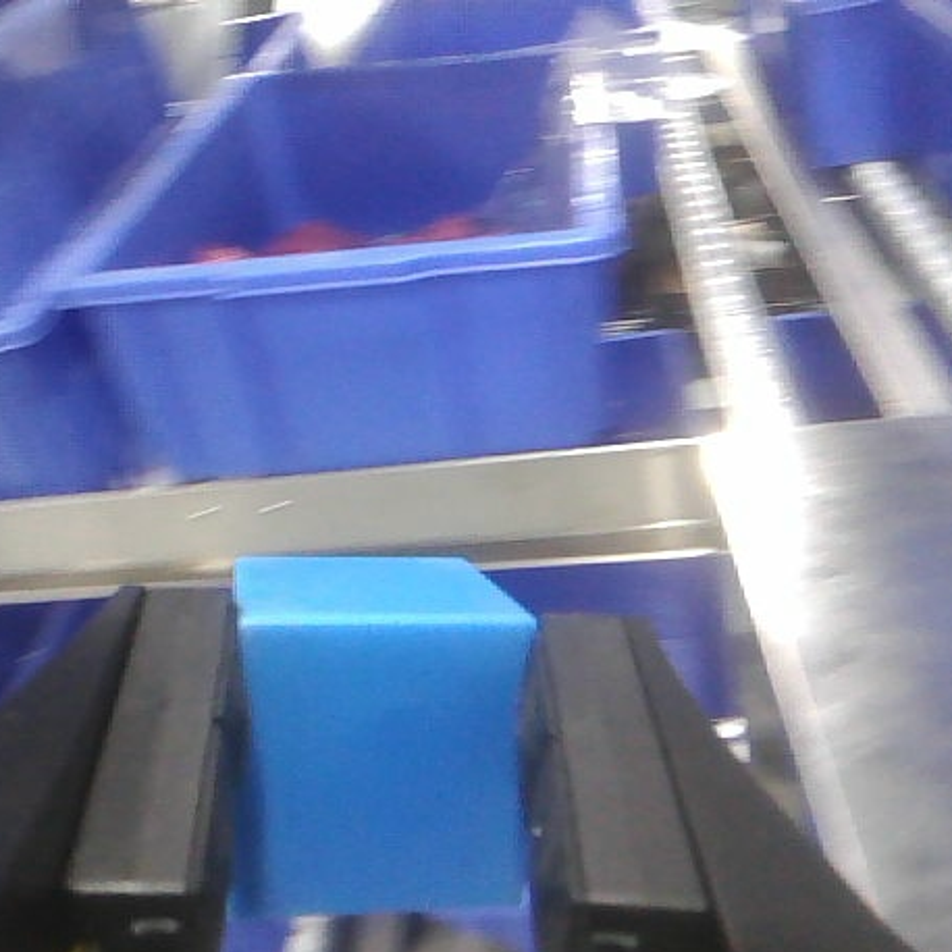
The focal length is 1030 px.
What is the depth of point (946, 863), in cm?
35.2
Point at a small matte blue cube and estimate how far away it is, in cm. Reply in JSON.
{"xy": [381, 728], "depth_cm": 11.7}
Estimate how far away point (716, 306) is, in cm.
84.1
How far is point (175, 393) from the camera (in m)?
0.71
